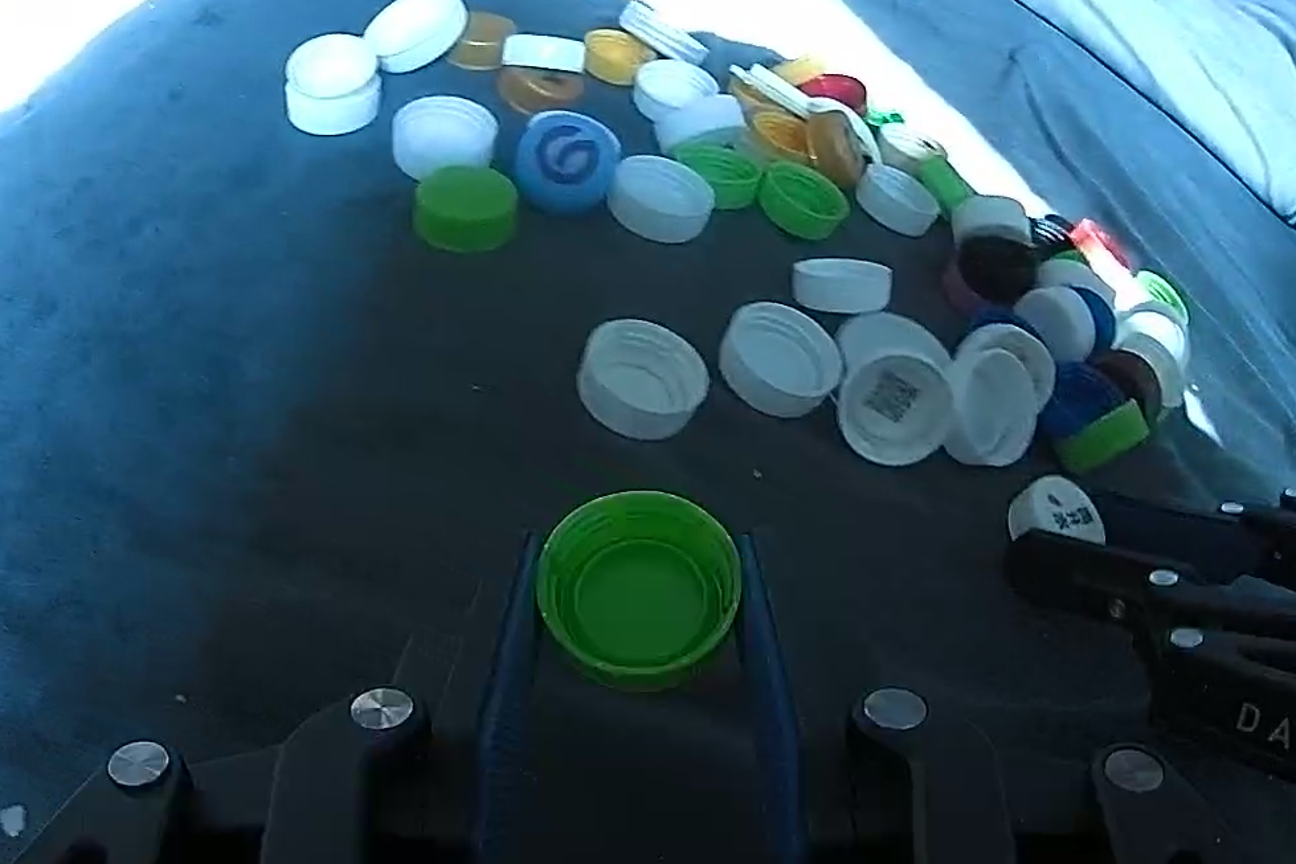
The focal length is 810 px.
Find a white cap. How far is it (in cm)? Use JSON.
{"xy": [644, 379], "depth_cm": 19.0}
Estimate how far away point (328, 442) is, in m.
0.172
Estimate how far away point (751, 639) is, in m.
0.096
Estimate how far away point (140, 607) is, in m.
0.134
